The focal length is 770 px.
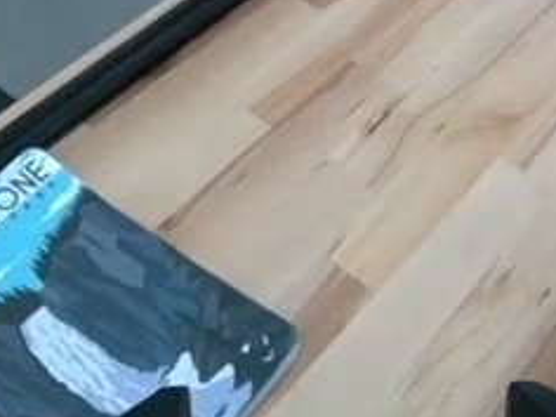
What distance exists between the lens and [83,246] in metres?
0.462

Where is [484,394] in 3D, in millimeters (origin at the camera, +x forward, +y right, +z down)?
(436, 120, 109)

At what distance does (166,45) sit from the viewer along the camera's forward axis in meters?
0.557

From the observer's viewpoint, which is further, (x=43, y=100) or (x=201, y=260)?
(x=43, y=100)

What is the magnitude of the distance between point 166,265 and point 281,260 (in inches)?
2.82

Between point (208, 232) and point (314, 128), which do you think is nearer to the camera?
point (208, 232)

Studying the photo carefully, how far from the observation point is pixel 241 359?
0.425 metres

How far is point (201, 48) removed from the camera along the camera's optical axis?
572 mm

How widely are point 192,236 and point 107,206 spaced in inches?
2.21

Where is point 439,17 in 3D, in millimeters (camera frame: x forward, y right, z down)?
(618, 127, -149)

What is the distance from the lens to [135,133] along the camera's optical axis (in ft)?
1.711

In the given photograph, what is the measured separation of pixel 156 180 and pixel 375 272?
153mm

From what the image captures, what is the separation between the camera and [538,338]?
46.1 centimetres

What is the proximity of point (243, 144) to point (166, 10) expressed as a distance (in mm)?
125

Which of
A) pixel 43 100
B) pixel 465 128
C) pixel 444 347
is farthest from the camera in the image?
pixel 465 128

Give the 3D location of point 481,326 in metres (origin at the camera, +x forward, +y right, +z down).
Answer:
(0.463, 0.125, 0.072)

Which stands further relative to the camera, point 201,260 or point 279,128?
point 279,128

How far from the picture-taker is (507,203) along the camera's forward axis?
51.8 centimetres

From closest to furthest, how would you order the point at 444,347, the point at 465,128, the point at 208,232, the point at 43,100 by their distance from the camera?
the point at 444,347 < the point at 208,232 < the point at 43,100 < the point at 465,128

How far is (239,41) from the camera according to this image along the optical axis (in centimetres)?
58.1

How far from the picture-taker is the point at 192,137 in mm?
524

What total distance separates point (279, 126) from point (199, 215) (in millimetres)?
94

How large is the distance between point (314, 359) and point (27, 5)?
165.6 centimetres
